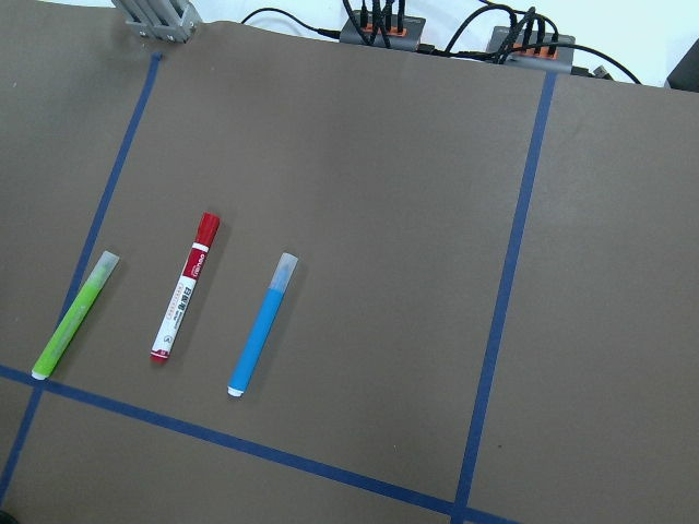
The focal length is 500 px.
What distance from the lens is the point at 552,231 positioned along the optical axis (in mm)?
443

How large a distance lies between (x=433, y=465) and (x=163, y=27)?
495 mm

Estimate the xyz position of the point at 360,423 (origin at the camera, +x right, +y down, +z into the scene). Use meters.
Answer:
(0.009, 0.138, 0.426)

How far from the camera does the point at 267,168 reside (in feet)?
1.625

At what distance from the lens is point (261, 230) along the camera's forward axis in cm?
48.1

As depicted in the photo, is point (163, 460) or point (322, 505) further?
point (163, 460)

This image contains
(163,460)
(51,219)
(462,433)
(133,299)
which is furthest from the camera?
(51,219)

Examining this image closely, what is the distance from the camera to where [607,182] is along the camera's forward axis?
44.6 centimetres

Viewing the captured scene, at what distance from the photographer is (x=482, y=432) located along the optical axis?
411 millimetres

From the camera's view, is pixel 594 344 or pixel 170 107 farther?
pixel 170 107

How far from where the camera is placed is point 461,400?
1.376ft

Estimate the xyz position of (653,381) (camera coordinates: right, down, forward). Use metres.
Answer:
(0.244, 0.097, 0.403)

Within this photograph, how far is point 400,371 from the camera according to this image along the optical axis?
0.432m

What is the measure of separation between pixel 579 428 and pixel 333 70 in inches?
15.68

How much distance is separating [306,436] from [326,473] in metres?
0.034

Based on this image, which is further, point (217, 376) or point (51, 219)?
point (51, 219)

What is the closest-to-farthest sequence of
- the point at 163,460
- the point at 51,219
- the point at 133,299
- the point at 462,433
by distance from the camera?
the point at 462,433, the point at 163,460, the point at 133,299, the point at 51,219

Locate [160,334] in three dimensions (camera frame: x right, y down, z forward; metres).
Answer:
(-0.172, 0.067, 0.456)

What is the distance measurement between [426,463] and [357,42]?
46.2 centimetres

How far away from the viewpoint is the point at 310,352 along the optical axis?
0.446 meters

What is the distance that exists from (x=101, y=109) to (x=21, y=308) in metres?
0.221

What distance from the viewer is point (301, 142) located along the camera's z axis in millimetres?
497

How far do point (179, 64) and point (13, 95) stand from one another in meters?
0.196
